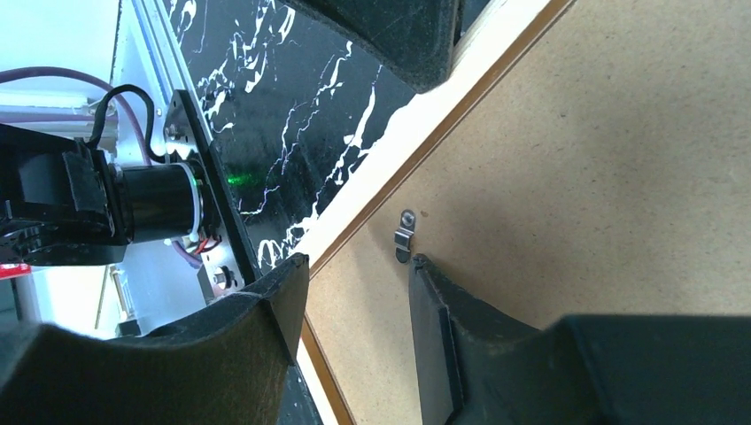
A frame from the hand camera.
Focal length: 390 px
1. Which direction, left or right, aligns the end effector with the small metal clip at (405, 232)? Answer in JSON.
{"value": "right"}
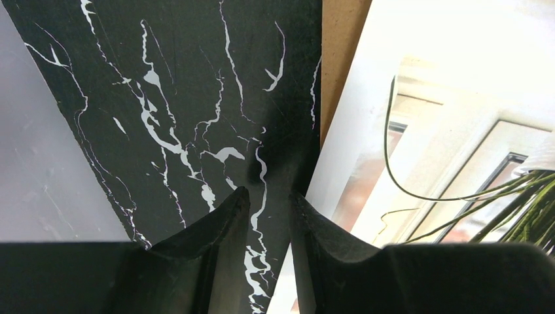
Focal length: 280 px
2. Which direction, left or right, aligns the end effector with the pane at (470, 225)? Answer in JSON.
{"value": "right"}
